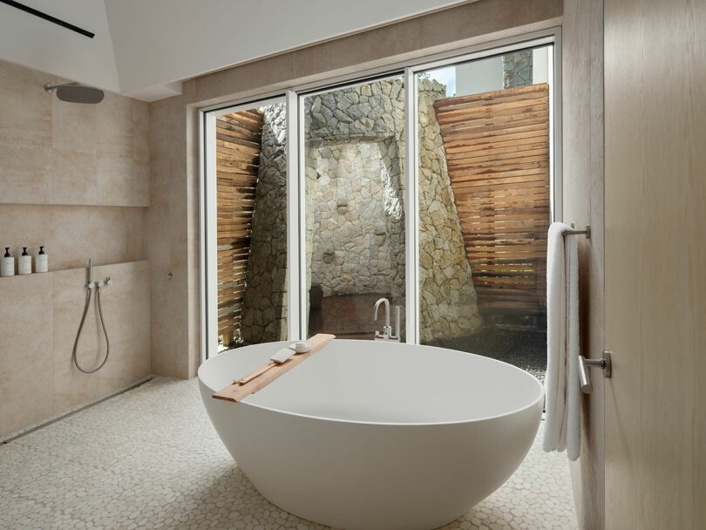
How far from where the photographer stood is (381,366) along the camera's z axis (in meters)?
2.92

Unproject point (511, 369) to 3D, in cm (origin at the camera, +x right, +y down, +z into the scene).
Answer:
(84, 55, 243)

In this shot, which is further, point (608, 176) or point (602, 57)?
point (602, 57)

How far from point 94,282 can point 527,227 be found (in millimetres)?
3409

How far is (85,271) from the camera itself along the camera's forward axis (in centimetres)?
374

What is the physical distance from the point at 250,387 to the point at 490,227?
6.04 ft

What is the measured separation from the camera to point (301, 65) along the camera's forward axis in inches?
137

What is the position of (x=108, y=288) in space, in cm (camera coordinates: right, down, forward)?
(-212, 20, 396)

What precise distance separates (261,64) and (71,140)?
1614 millimetres

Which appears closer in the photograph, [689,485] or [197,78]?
[689,485]

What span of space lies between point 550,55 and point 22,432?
14.3 feet

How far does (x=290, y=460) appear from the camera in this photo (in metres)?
1.94

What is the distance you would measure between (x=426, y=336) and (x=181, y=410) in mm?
1979

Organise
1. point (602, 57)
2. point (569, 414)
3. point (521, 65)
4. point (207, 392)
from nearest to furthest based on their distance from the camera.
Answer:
point (602, 57) → point (569, 414) → point (207, 392) → point (521, 65)

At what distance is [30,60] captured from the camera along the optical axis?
3.26m

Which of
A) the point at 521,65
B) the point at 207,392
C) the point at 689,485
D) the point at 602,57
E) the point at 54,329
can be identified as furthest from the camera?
the point at 54,329

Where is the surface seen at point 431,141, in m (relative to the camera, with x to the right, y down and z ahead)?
(0.55, -0.87, 3.21)

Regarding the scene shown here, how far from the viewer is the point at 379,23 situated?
292cm

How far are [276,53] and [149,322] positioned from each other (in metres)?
2.74

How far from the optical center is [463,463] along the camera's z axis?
5.90 feet

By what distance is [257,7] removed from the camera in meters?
3.15

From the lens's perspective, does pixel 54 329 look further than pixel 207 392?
Yes

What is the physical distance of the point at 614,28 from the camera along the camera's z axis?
2.88 ft
